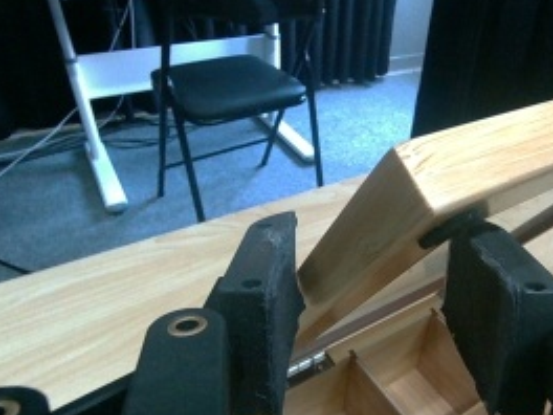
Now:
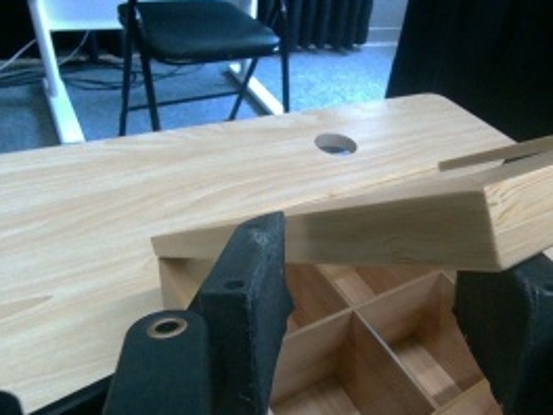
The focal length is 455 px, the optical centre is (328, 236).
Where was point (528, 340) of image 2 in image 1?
on the gripper
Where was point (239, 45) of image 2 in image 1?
[267, 98]
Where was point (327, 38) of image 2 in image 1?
[350, 72]
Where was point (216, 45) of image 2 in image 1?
[245, 101]
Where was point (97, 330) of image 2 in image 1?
out of view
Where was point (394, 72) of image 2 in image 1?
[421, 104]
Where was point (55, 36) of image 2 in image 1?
[94, 103]
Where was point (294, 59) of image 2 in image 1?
[319, 98]
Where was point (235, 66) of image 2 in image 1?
[263, 114]
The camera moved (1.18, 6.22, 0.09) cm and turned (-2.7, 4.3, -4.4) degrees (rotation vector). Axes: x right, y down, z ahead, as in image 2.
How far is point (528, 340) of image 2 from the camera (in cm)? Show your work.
In image 1: it moves with the camera, so can't triangulate
Depth by eye ~ 7.4 cm
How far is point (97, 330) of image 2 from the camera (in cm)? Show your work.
In image 1: out of view, so can't triangulate
Depth by eye ~ 29.5 cm
